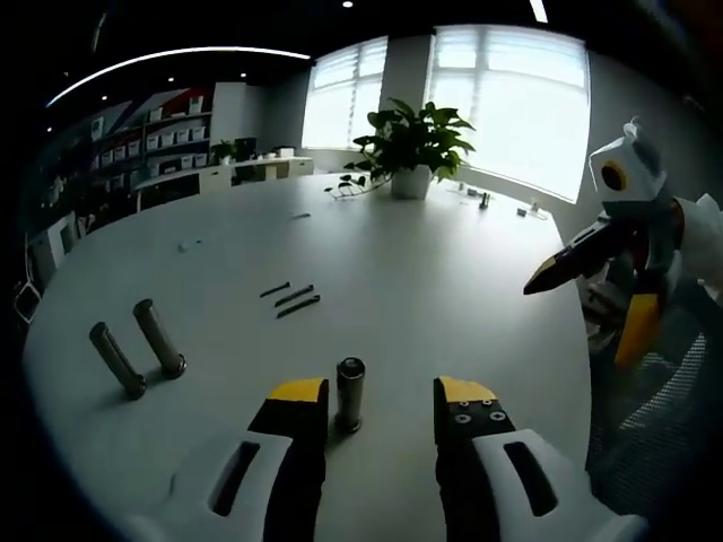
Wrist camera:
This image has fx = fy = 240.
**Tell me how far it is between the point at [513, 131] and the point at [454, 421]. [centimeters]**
Roughly 256.9 centimeters.

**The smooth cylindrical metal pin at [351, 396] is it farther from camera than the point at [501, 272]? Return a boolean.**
False

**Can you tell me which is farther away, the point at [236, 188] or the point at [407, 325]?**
The point at [236, 188].

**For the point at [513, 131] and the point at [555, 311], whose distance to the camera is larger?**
The point at [513, 131].

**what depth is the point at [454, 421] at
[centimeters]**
Roughly 7.3 centimeters.

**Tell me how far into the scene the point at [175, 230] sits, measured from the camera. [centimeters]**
Roughly 38.2 centimeters.

